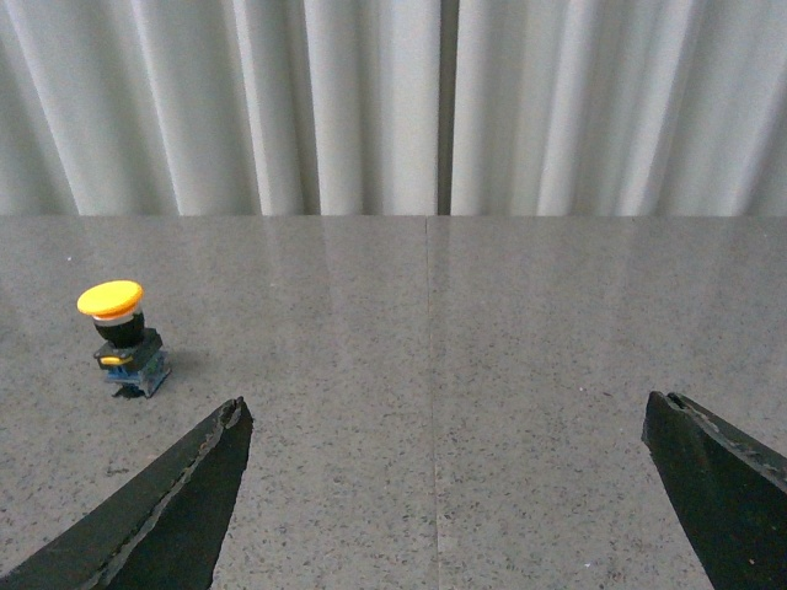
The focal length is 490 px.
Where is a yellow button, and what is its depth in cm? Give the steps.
Pixel: (113, 298)
Endpoints: (79, 298), (140, 298)
Apparent span = 140 − 79 = 61 px
True span ≈ 3.8 cm
Depth = focal length × true span ÷ apparent span = 490 × 3.8 ÷ 61 = 30.5 cm
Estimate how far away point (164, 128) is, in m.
0.619
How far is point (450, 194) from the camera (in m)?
0.691
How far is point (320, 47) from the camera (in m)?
0.574
